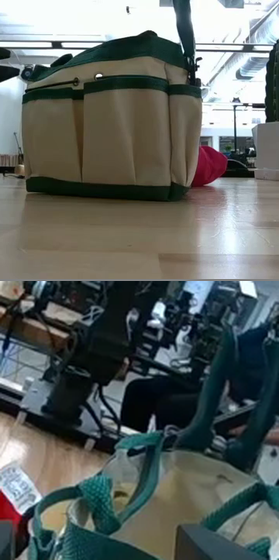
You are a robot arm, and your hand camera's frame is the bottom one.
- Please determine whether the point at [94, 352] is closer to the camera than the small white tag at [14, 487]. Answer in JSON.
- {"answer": false}
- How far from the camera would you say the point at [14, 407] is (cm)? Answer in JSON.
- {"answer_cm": 74.8}
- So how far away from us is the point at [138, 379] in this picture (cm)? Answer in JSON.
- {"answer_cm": 247.2}
